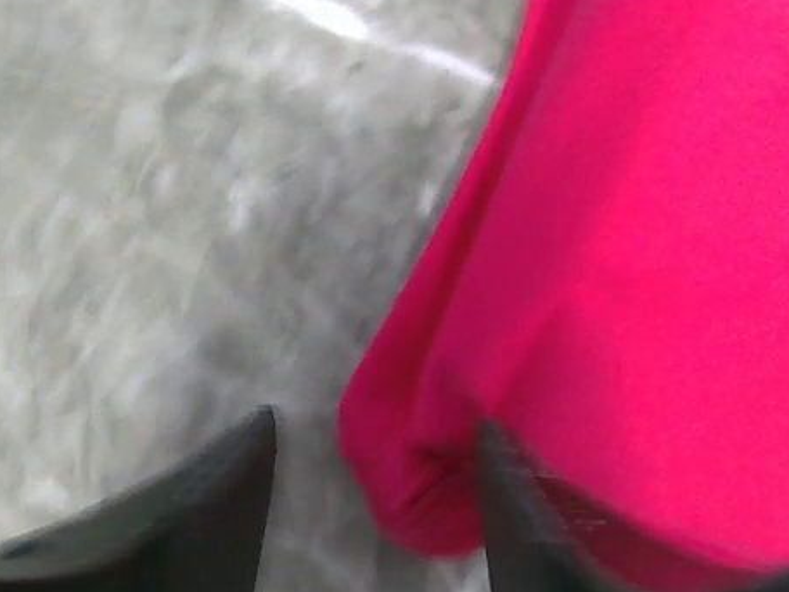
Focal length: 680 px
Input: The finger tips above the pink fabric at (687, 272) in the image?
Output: No.
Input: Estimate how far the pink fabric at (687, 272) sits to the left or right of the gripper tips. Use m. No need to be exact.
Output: 0.07 meters to the right.
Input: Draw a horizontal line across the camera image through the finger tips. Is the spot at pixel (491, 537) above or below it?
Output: Below.
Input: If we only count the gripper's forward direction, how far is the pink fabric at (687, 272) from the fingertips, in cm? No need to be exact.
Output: About 4 centimeters.
